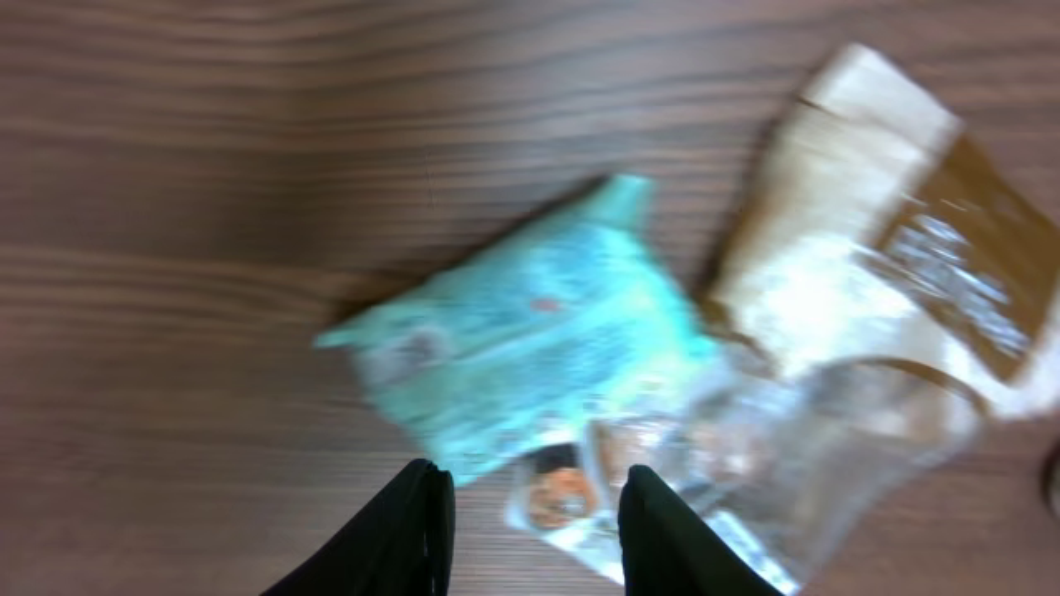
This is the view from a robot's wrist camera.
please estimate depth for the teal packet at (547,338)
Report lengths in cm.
19.0 centimeters
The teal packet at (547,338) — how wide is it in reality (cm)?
7.9 centimeters
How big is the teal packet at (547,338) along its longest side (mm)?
114 millimeters
